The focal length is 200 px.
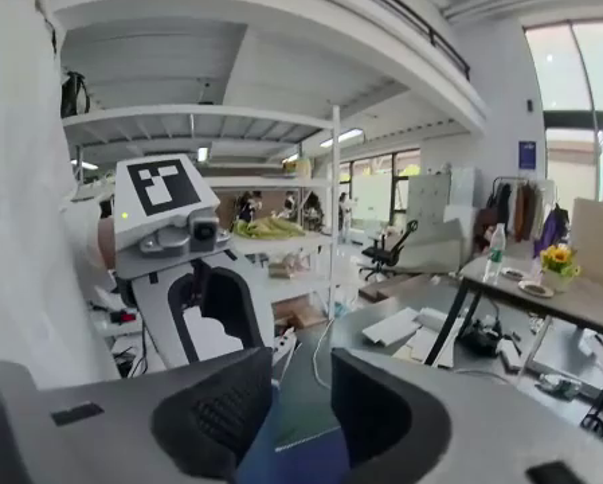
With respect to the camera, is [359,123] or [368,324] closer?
[368,324]

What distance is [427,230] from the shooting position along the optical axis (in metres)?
3.28

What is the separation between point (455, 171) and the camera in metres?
2.90

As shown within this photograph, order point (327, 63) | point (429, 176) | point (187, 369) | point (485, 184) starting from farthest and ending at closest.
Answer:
point (429, 176) → point (485, 184) → point (327, 63) → point (187, 369)

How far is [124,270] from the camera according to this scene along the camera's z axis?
122 millimetres

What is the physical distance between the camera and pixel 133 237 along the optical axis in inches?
5.08

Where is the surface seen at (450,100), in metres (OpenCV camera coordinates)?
(1.938, -1.864, 1.985)

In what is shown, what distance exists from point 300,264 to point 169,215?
1.74m

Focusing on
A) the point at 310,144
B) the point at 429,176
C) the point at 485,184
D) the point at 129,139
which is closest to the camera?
the point at 129,139

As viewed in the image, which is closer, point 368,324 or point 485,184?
point 368,324

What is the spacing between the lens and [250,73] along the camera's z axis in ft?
6.59

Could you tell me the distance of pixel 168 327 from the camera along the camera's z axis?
0.381ft

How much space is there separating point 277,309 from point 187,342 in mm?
1832

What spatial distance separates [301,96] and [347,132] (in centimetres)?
113.9

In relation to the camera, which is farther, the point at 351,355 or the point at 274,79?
the point at 274,79

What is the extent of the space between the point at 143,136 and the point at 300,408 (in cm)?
216.8

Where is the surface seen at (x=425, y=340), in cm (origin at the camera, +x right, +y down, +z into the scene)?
(95.0, 75.3, 131.8)

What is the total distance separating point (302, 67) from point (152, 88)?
6.226 feet

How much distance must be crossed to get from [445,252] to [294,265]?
8.584ft

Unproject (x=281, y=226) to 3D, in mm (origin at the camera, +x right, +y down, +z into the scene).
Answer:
(-161, -125, 1611)

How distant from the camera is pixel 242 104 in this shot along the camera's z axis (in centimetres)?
275.7

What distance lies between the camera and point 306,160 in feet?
4.78

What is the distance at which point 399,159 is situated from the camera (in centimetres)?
440.9
